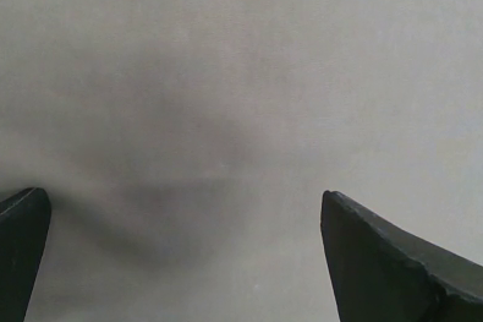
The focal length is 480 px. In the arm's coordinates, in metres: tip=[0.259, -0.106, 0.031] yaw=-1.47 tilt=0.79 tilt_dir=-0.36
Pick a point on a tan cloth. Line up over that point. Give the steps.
Tan cloth: at (184, 27)
Where the gripper would land: (158, 181)
Offset right in the picture ≈ 0.009 m
Offset up in the picture ≈ 0.053 m
Picture right, in the arm's axes = (cos(yaw), sin(yaw)) = (cos(-1.47), sin(-1.47)) = (0.101, -0.995)
Picture up, in the arm's axes = (-sin(yaw), cos(yaw)) = (0.995, 0.101)
Move = offset right × picture right + offset up × picture up = 0.009 × (0.101, -0.995) + 0.053 × (0.995, 0.101) = (0.054, -0.004) m
Goal = tip + move = (0.259, -0.106) + (0.054, -0.004) = (0.313, -0.110) m
Distance to move = √(0.054² + (-0.004)²) = 0.054 m
Lined up to begin with (within 0.02 m)? 0.054 ≥ 0.02, so no
